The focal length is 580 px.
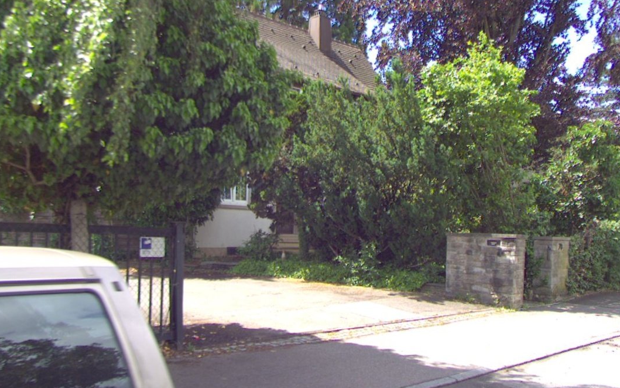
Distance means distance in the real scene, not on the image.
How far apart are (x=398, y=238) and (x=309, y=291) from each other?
316cm

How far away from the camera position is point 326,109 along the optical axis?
40.1 ft

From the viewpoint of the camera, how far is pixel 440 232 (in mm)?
12548

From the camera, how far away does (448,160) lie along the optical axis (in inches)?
494

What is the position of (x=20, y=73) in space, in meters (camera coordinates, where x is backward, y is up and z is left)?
(-4.37, 0.88, 2.19)

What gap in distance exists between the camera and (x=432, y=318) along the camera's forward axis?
949 cm

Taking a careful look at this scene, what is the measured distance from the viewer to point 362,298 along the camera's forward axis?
10929 mm

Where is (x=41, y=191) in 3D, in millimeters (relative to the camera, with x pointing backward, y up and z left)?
(-5981, 26, 2811)

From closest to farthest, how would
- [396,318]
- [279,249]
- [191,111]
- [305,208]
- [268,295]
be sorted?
[191,111] → [396,318] → [268,295] → [305,208] → [279,249]

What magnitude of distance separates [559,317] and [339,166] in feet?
17.4

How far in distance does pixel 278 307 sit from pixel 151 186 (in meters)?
3.93

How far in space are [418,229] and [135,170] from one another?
322 inches

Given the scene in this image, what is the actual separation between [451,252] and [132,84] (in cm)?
931

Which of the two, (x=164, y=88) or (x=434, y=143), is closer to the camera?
(x=164, y=88)

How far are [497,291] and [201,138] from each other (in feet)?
26.5

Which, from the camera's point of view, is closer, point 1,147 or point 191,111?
point 191,111

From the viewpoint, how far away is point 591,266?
13467 millimetres

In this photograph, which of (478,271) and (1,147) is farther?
(478,271)

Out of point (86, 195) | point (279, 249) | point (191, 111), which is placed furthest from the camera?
point (279, 249)

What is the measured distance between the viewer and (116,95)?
412cm

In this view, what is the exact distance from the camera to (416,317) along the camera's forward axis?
9376 millimetres

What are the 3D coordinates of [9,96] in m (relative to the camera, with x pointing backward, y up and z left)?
(-4.53, 0.74, 2.37)

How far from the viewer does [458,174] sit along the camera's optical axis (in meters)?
13.0
